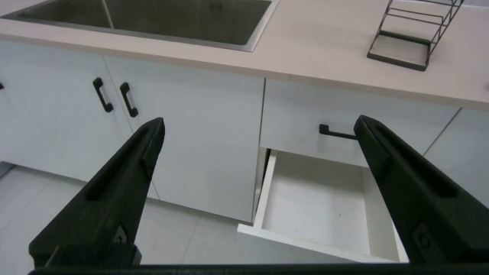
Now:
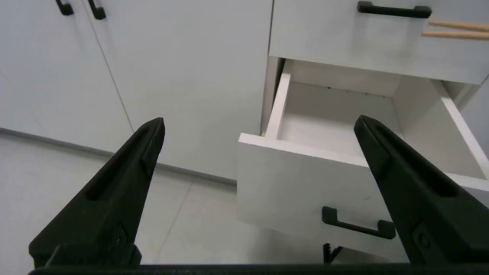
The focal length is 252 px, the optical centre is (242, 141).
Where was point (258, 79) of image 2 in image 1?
[252, 160]
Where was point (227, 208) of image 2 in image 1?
[228, 240]
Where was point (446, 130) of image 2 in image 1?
[384, 206]
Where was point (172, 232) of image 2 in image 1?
[184, 261]
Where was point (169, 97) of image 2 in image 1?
[183, 164]
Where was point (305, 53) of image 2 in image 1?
[285, 149]
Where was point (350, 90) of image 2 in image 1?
hidden
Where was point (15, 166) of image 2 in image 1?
[51, 202]
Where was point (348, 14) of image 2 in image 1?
[314, 131]
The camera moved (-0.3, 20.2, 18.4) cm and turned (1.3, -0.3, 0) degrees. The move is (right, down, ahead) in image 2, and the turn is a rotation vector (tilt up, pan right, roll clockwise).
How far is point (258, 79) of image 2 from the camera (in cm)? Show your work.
Match in image 1: (252, 160)
Lens distortion: small
With the camera's turn undone = (252, 160) rotated by (-1.3, 0.3, 0) degrees = (253, 166)
Shift in y = 166 - 79 = 87 px
Pixels from centre = 166 - 141 = 25 px
Depth = (focal length · move down - pixels from centre · move ahead) / shift = (252 · 20.2 - 25 · 18.4) / 87 = (5090.4 - 460) / 87 = 4630.4 / 87 = 53.2 cm
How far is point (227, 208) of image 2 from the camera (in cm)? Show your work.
Match in image 1: (228, 240)
Lens distortion: small
With the camera's turn undone = (228, 240) rotated by (-1.3, 0.3, 0) degrees = (229, 247)
Shift in y = 247 - 208 = 39 px
Pixels from centre = 247 - 141 = 106 px
Depth = (focal length · move down - pixels from centre · move ahead) / shift = (252 · 20.2 - 106 · 18.4) / 39 = (5090.4 - 1950.4) / 39 = 3140 / 39 = 80.5 cm
